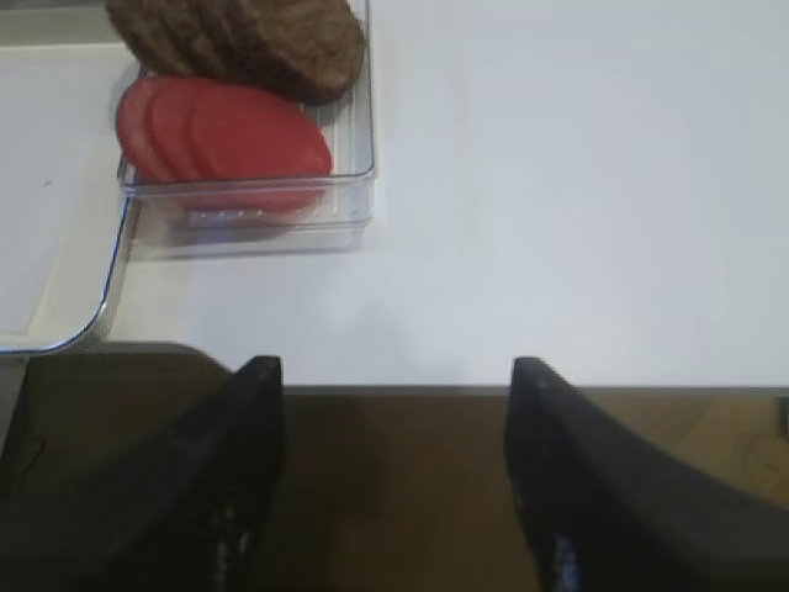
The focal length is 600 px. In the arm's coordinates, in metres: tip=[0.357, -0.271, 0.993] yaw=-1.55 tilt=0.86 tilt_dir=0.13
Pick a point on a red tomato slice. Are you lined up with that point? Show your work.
Red tomato slice: pixel (138, 147)
Where the gripper would land if lowered vertically: (468, 559)
Gap right in the image ≈ -0.148 m
Gap up in the image ≈ 0.170 m
Image right, in the arm's axes = (cos(yaw), sin(yaw)) = (cos(-1.55), sin(-1.55)) = (0.021, -1.000)
Image up, in the arm's axes = (-sin(yaw), cos(yaw)) = (1.000, 0.021)
Move = gap right × image right + gap up × image up = -0.148 × (0.021, -1.000) + 0.170 × (1.000, 0.021) = (0.167, 0.152) m
Goal = tip + move = (0.357, -0.271) + (0.167, 0.152) = (0.524, -0.119) m
Distance to move = √(0.167² + 0.152²) = 0.226 m
Lined up (within 0.02 m)? 0.226 ≥ 0.02, so no
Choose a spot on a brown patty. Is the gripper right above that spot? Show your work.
Brown patty: pixel (138, 21)
Where the gripper would land if lowered vertically: (468, 559)
Gap right in the image ≈ -0.154 m
Gap up in the image ≈ 0.243 m
Image right, in the arm's axes = (cos(yaw), sin(yaw)) = (cos(-1.55), sin(-1.55)) = (0.021, -1.000)
Image up, in the arm's axes = (-sin(yaw), cos(yaw)) = (1.000, 0.021)
Move = gap right × image right + gap up × image up = -0.154 × (0.021, -1.000) + 0.243 × (1.000, 0.021) = (0.240, 0.159) m
Goal = tip + move = (0.357, -0.271) + (0.240, 0.159) = (0.597, -0.112) m
Distance to move = √(0.240² + 0.159²) = 0.288 m
Lined up (within 0.02 m)? 0.288 ≥ 0.02, so no
